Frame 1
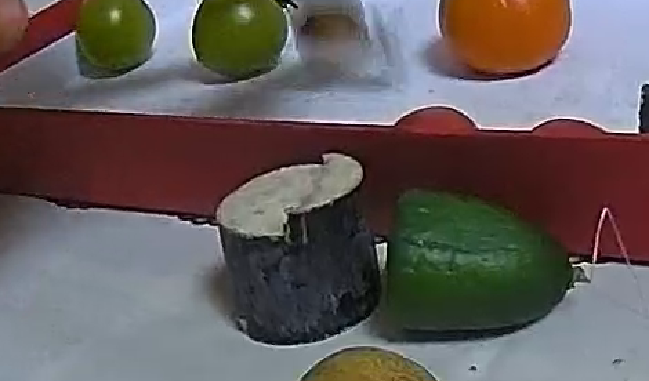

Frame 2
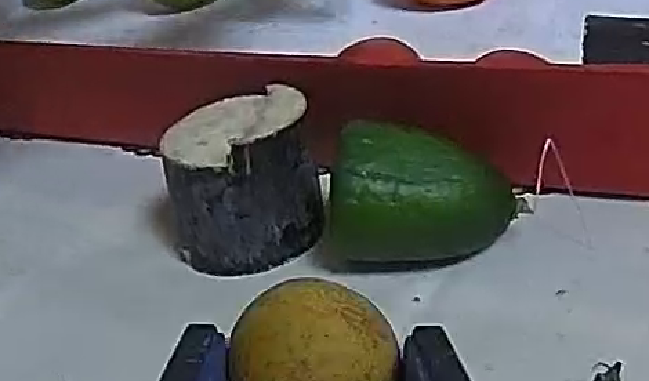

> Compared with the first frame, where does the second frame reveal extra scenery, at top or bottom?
bottom
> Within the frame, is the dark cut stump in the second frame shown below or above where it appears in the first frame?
above
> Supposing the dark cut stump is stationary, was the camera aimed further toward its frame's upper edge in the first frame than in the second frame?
yes
